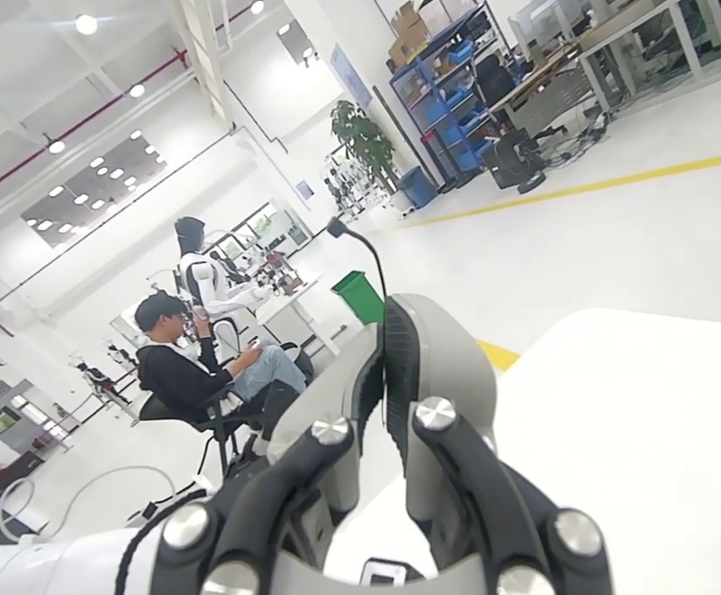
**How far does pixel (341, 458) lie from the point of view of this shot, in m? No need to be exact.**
It's about 0.08 meters away.

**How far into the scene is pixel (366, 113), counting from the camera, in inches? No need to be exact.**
Somewhere near 210 inches.

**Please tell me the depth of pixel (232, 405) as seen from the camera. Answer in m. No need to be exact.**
Looks like 2.19 meters.

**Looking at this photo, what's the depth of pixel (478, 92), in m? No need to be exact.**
Estimated at 4.02 meters.

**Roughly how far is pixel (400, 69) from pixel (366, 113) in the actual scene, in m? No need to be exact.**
Just about 0.90 meters.

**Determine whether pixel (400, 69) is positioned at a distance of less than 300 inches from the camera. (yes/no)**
yes

